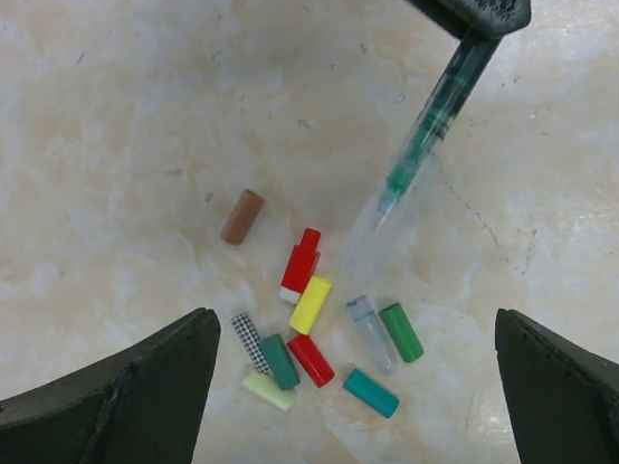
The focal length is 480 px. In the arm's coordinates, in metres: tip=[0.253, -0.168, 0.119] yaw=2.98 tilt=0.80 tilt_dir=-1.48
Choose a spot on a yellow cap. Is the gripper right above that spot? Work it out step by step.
Yellow cap: at (318, 285)
Going straight down, the gripper lands at: (408, 279)
Error right in the image ≈ -0.045 m
Error up in the image ≈ -0.002 m
Image right, in the arm's axes = (cos(yaw), sin(yaw)) = (cos(2.98), sin(2.98)) = (-0.987, 0.161)
Image up, in the arm's axes = (-sin(yaw), cos(yaw)) = (-0.161, -0.987)
Move = error right × image right + error up × image up = -0.045 × (-0.987, 0.161) + (-0.002) × (-0.161, -0.987) = (0.045, -0.005) m
Target = tip + move = (0.253, -0.168) + (0.045, -0.005) = (0.298, -0.173) m
Distance to move = √(0.045² + (-0.005)²) = 0.045 m
Lined up (within 0.02 m)? 0.045 ≥ 0.02, so no
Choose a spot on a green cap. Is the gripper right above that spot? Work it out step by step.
Green cap: at (394, 319)
Going straight down, the gripper lands at: (408, 279)
Error right in the image ≈ -0.005 m
Error up in the image ≈ -0.019 m
Image right, in the arm's axes = (cos(yaw), sin(yaw)) = (cos(2.98), sin(2.98)) = (-0.987, 0.161)
Image up, in the arm's axes = (-sin(yaw), cos(yaw)) = (-0.161, -0.987)
Move = error right × image right + error up × image up = -0.005 × (-0.987, 0.161) + (-0.019) × (-0.161, -0.987) = (0.008, 0.018) m
Target = tip + move = (0.253, -0.168) + (0.008, 0.018) = (0.261, -0.150) m
Distance to move = √(0.008² + 0.018²) = 0.01970 m
Lined up (within 0.02 m)? 0.01970 < 0.02, so yes
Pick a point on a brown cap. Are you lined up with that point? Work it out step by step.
Brown cap: at (250, 201)
Going straight down, the gripper lands at: (408, 279)
Error right in the image ≈ -0.084 m
Error up in the image ≈ 0.041 m
Image right, in the arm's axes = (cos(yaw), sin(yaw)) = (cos(2.98), sin(2.98)) = (-0.987, 0.161)
Image up, in the arm's axes = (-sin(yaw), cos(yaw)) = (-0.161, -0.987)
Move = error right × image right + error up × image up = -0.084 × (-0.987, 0.161) + 0.041 × (-0.161, -0.987) = (0.076, -0.054) m
Target = tip + move = (0.253, -0.168) + (0.076, -0.054) = (0.329, -0.222) m
Distance to move = √(0.076² + (-0.054)²) = 0.093 m
Lined up (within 0.02 m)? 0.093 ≥ 0.02, so no
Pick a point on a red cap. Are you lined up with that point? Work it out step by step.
Red cap: at (303, 347)
Going straight down, the gripper lands at: (408, 279)
Error right in the image ≈ -0.055 m
Error up in the image ≈ -0.037 m
Image right, in the arm's axes = (cos(yaw), sin(yaw)) = (cos(2.98), sin(2.98)) = (-0.987, 0.161)
Image up, in the arm's axes = (-sin(yaw), cos(yaw)) = (-0.161, -0.987)
Move = error right × image right + error up × image up = -0.055 × (-0.987, 0.161) + (-0.037) × (-0.161, -0.987) = (0.060, 0.028) m
Target = tip + move = (0.253, -0.168) + (0.060, 0.028) = (0.313, -0.140) m
Distance to move = √(0.060² + 0.028²) = 0.066 m
Lined up (within 0.02 m)? 0.066 ≥ 0.02, so no
